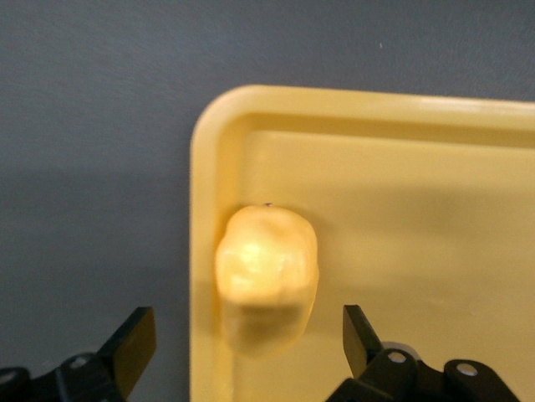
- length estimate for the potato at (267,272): 88 mm.
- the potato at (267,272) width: 60 mm.
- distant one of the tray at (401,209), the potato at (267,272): The tray.
